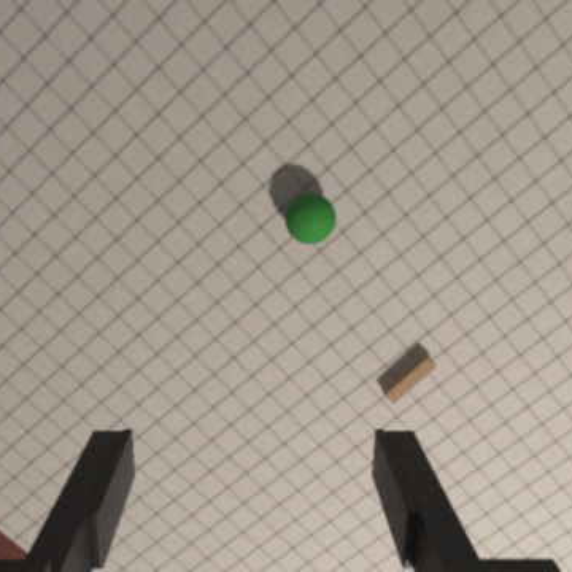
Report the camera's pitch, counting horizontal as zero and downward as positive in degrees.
73
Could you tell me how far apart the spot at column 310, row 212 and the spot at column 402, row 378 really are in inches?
7.3
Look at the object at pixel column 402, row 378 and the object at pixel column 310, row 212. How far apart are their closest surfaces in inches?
5.9
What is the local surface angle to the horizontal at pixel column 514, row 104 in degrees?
0
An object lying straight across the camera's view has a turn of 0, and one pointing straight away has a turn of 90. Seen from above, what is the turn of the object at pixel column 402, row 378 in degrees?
45
